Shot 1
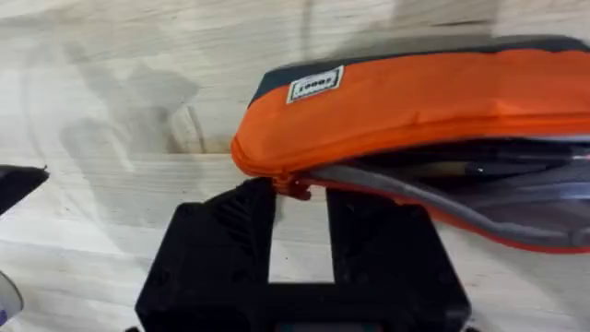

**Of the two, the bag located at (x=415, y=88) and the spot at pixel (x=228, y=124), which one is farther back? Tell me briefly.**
The spot at pixel (x=228, y=124), I'd say.

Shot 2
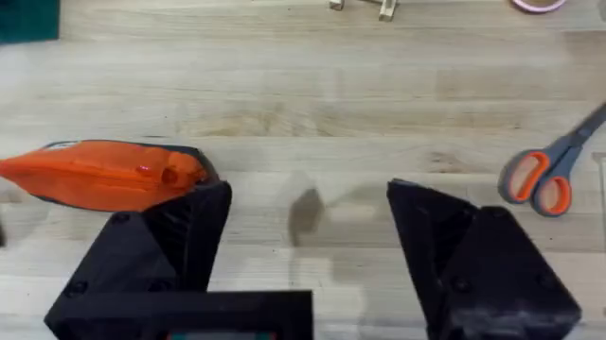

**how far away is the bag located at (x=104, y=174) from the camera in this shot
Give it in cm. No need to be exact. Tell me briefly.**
Around 35 cm.

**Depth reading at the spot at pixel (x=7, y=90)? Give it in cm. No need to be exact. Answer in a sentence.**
I'd estimate 48 cm.

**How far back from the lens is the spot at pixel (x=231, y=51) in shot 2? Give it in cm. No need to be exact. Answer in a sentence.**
The camera is 46 cm from the spot at pixel (x=231, y=51) in shot 2.

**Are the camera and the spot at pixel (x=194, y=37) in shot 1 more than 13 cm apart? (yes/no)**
Yes.

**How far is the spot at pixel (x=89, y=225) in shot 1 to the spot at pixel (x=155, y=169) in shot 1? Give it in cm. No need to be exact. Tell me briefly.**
Approximately 15 cm.

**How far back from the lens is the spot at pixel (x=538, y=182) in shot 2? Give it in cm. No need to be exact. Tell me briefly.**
Roughly 41 cm from the viewpoint.

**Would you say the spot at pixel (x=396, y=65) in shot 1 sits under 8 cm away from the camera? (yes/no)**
No.

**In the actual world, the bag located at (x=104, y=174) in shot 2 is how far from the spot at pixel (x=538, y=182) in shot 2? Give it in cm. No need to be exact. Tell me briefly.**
48 cm

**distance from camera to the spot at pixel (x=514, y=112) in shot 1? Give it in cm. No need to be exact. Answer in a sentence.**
It's roughly 13 cm from the lens.

